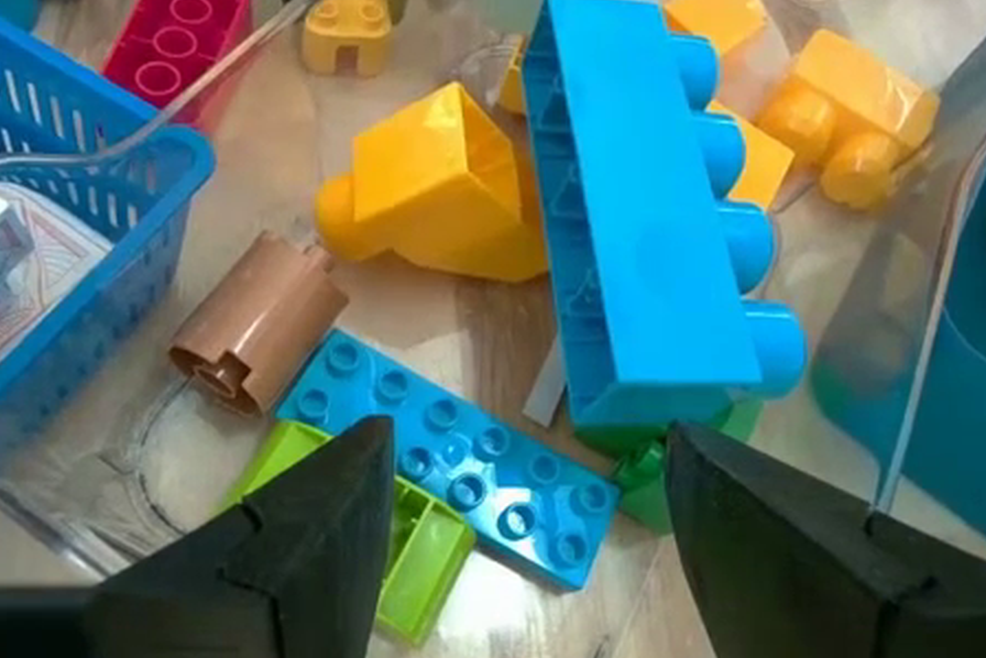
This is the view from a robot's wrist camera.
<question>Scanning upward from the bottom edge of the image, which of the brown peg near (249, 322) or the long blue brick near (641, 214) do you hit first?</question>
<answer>The brown peg.</answer>
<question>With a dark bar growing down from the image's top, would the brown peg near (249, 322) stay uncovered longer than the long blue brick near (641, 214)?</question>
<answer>Yes.</answer>
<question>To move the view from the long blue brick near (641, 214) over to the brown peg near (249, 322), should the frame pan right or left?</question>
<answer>Left.</answer>
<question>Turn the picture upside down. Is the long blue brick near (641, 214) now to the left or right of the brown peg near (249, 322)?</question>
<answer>Left.</answer>
